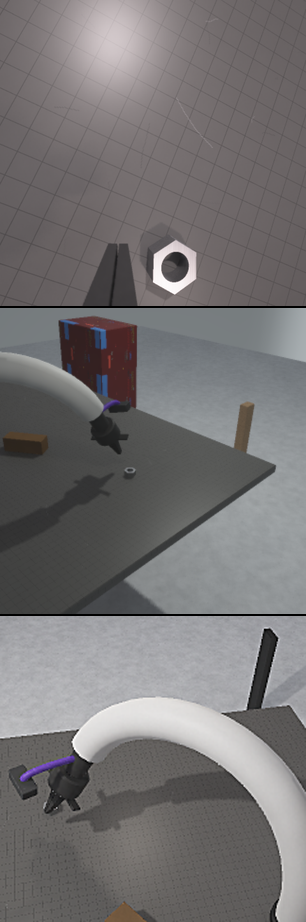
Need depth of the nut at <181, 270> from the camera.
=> approximately 17.5 cm
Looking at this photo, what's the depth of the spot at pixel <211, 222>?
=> approximately 19.5 cm
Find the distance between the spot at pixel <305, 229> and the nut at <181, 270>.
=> approximately 12.8 cm
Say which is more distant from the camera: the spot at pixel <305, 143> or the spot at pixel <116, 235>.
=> the spot at pixel <305, 143>
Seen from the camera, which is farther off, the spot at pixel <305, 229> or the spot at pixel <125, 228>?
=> the spot at pixel <305, 229>
